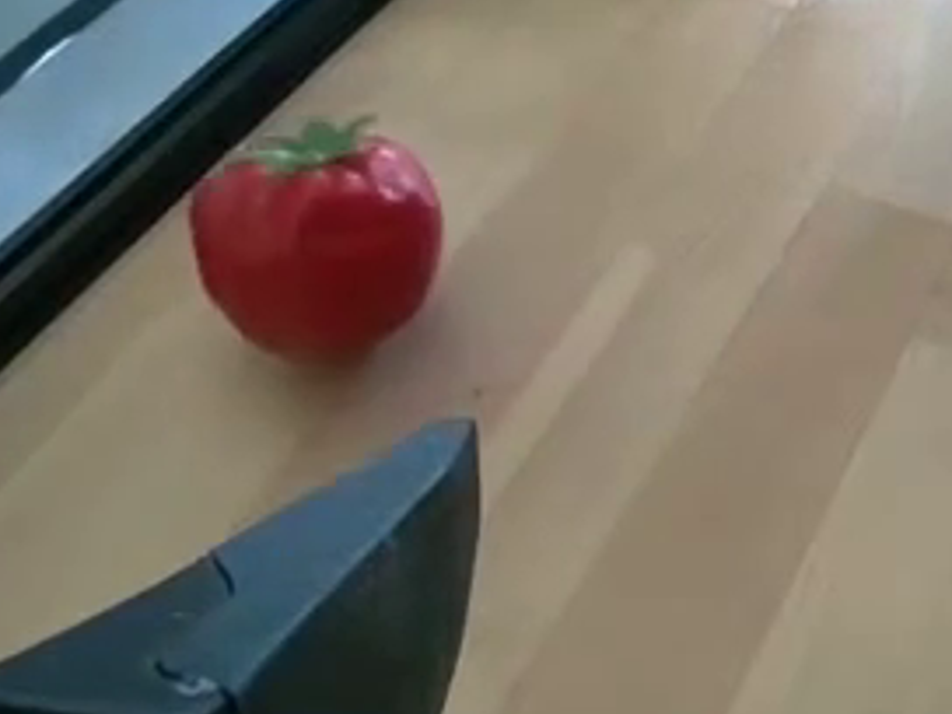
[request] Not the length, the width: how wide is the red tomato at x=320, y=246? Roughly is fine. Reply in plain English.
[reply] The span of the red tomato at x=320, y=246 from edge to edge is 0.07 m.
